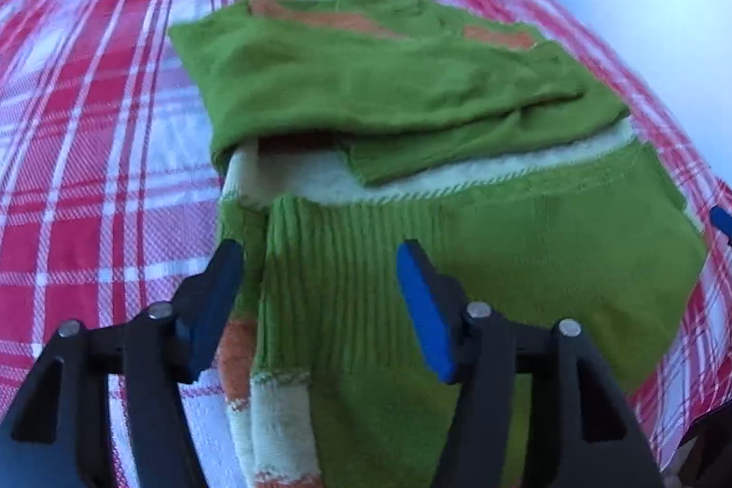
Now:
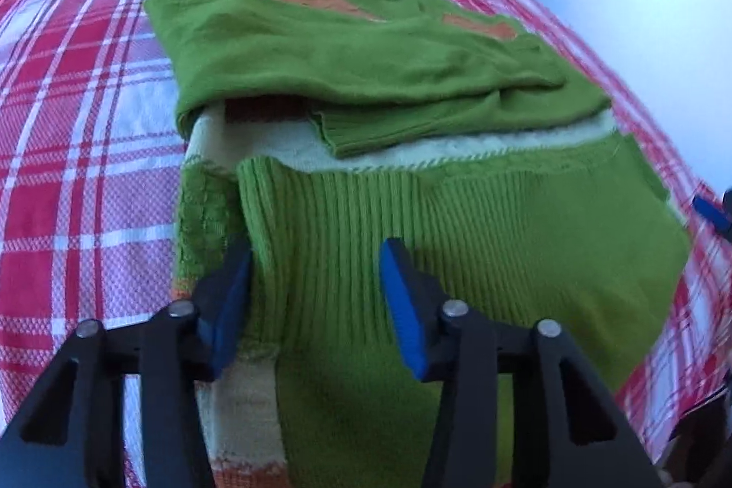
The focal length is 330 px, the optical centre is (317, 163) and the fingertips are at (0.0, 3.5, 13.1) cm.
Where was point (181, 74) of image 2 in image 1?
[213, 111]
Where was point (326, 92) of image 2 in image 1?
[352, 124]
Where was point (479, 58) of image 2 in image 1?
[499, 76]
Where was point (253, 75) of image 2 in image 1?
[282, 111]
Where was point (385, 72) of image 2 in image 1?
[408, 98]
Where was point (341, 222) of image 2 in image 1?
[368, 252]
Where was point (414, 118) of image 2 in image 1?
[438, 143]
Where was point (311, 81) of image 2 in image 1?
[337, 114]
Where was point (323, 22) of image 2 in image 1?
[345, 45]
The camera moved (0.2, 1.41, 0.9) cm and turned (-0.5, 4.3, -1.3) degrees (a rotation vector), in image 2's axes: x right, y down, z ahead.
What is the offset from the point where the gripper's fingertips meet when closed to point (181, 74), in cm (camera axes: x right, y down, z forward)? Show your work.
Match in image 1: (213, 111)
Lens distortion: too large to triangulate
Depth ≈ 15.0 cm
Right of the camera ≈ -6.8 cm
Down from the camera ≈ -4.4 cm
From the fingertips = (right, down, depth) − fingertips = (-6.8, -4.4, 15.0) − (0.0, 3.5, 13.1) = (-6.8, -7.9, 1.9) cm
Would closing now pinch that exact spot? no
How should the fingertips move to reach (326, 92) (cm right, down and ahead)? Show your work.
Match in image 1: (352, 124)
Lens distortion: small
Corrected for the turn = (352, 124) rotated by (0.5, -4.3, 1.3) degrees = (328, 122)
Parallax in y = 122 − 92 = 30 px
Pixels from centre = 122 − 163 = -41 px
Depth = (focal length × move down − pixels from centre × move ahead) ÷ parallax = (330 × 1.41 − (-41) × 0.9) ÷ 30 = (465.3 − (-36.9)) ÷ 30 = 502.2 ÷ 30 = 16.7 cm
Right of the camera = (x − centre x) × depth ÷ focal length = (326 − 317) × 16.7 ÷ 330 = 0.5 cm
Down from the camera = (y − centre y) × depth ÷ focal length = (92 − 163) × 16.7 ÷ 330 = -3.6 cm
From the fingertips = (right, down, depth) − fingertips = (0.5, -3.6, 16.7) − (0.0, 3.5, 13.1) = (0.5, -7.1, 3.6) cm
Would closing now pinch that exact spot? no
